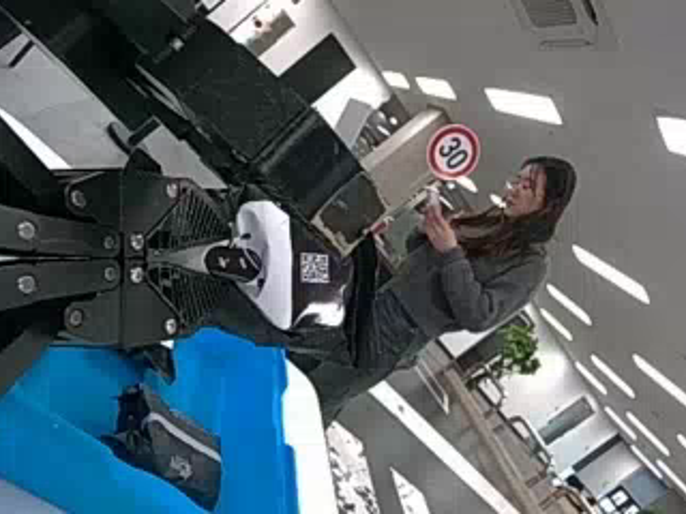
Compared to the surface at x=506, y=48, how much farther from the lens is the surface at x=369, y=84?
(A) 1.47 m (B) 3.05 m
(B) 3.05 m
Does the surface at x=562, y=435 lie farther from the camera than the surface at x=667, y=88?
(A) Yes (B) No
(A) Yes
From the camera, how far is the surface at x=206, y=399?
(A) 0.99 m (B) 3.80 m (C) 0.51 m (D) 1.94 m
(C) 0.51 m
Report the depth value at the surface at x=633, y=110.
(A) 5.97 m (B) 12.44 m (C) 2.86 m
(C) 2.86 m
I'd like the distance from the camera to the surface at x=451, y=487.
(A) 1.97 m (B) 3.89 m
(B) 3.89 m
